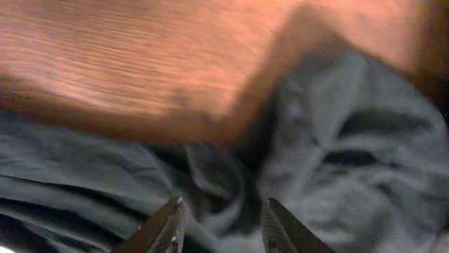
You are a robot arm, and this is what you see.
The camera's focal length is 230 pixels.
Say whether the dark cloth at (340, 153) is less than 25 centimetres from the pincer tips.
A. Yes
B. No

A

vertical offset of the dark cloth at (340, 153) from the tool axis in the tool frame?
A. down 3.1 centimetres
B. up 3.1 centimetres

A

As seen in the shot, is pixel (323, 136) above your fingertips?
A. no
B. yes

B

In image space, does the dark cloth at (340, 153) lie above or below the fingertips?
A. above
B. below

A

